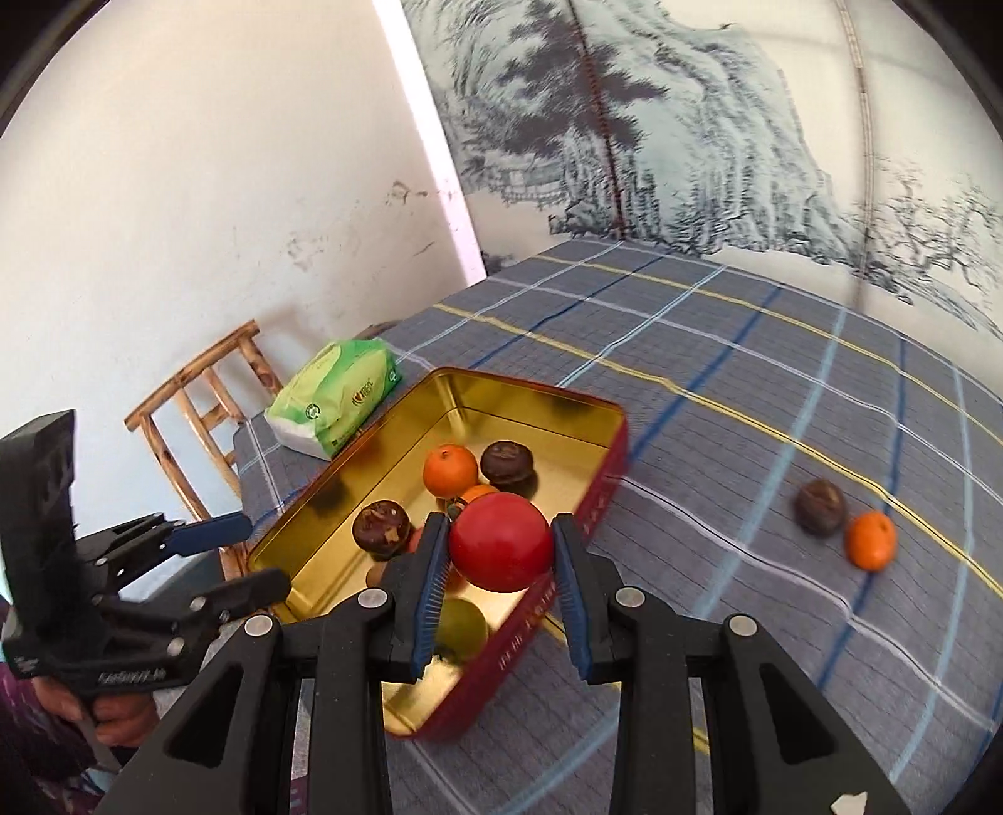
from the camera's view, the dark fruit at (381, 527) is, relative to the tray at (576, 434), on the left.
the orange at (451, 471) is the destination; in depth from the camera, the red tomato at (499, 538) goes farther
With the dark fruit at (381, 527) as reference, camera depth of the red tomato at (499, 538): closer.
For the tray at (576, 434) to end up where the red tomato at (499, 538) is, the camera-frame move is 60 millimeters to the left, 25 millimeters down and 191 millimeters back.
